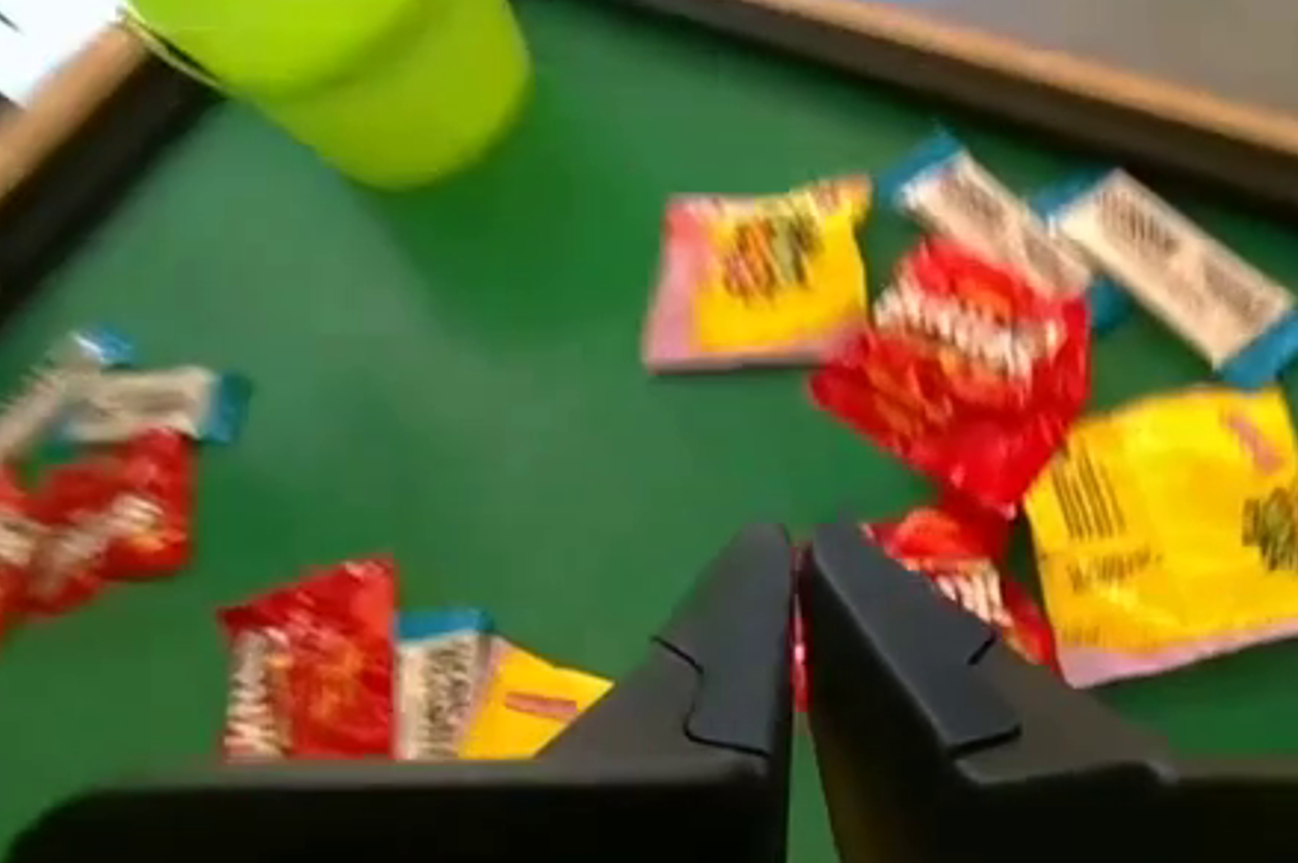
[request] If the wrist camera were rolled a full turn about its viewing axis before the shot, which side of the yellow Sour Patch packet at (x=1198, y=565) would the red packet at (x=953, y=379) appear on, left or right?
[A] right
[B] left
[reply] [B]
[request] Suppose I mirror this picture across its vertical axis. Would the red packet at (x=953, y=379) then appear on the right or left?
[A] right
[B] left
[reply] [B]
